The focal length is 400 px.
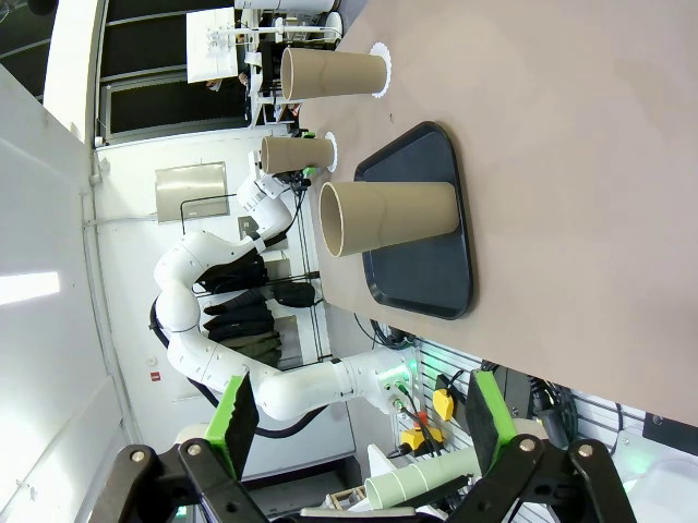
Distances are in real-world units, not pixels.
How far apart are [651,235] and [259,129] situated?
437.7 cm

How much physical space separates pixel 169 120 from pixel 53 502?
151.04 inches

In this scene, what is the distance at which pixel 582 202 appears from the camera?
299 millimetres

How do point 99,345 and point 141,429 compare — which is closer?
point 99,345

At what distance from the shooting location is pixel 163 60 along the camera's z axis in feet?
11.987

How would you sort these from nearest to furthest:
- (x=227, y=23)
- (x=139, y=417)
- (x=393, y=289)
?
(x=393, y=289) < (x=227, y=23) < (x=139, y=417)

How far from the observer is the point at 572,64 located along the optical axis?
27.0 centimetres

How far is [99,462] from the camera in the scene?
2634 mm

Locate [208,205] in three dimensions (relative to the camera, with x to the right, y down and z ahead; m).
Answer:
(-1.519, -0.741, 4.015)

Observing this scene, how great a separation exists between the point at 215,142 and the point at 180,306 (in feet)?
11.730

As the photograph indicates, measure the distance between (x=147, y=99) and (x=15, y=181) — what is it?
2237mm

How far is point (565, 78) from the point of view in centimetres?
28.2

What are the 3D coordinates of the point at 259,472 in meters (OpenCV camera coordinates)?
(-1.139, 2.446, 4.408)

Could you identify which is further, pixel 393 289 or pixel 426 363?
pixel 426 363

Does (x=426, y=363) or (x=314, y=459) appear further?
(x=314, y=459)

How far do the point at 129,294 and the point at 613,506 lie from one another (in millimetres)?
4408

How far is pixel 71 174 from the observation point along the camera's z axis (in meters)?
2.965

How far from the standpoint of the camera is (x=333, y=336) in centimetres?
425.6

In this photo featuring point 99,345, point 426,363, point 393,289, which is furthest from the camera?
point 99,345

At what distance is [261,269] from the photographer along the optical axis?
4046 mm

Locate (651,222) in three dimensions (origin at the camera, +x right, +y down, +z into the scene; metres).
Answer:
(0.226, -0.039, 0.237)

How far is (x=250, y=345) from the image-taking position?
3.881 metres

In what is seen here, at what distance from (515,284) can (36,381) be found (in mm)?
2843
